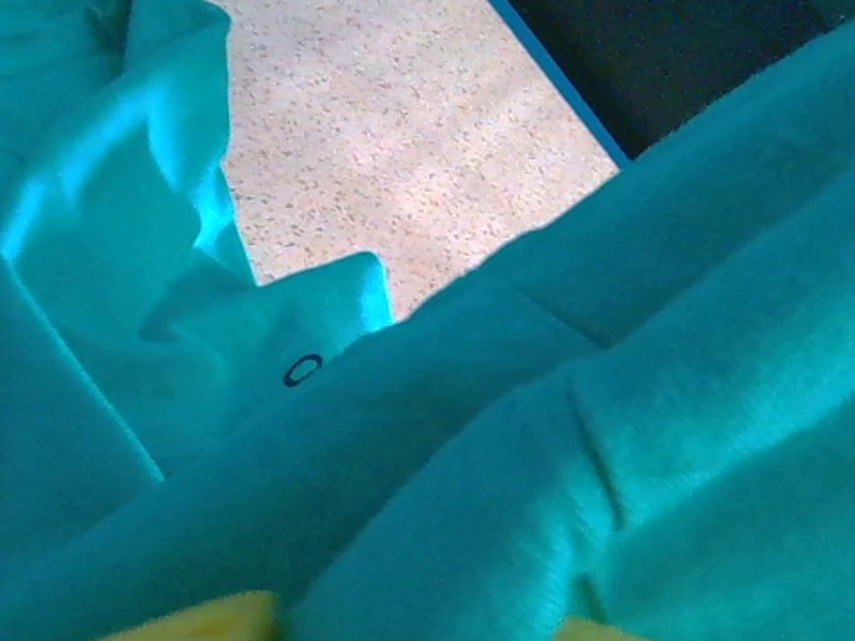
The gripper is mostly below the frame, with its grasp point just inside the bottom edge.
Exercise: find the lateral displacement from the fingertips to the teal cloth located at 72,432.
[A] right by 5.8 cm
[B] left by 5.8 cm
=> [B] left by 5.8 cm
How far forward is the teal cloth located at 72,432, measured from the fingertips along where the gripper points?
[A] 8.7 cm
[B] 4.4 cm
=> [B] 4.4 cm
